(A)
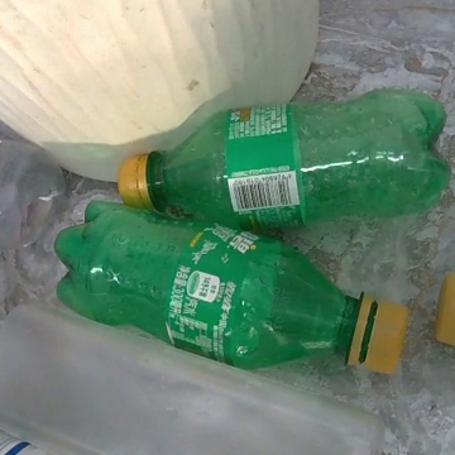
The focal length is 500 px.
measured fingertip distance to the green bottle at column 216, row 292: 0.107 m
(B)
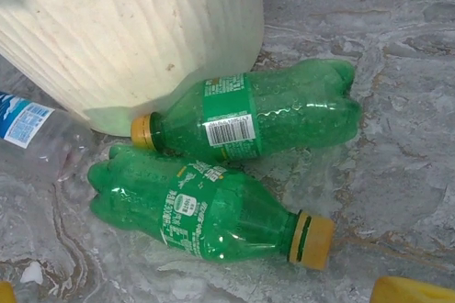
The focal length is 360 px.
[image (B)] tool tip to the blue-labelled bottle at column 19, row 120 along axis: 0.216 m
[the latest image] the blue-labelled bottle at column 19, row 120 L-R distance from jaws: 0.143 m left
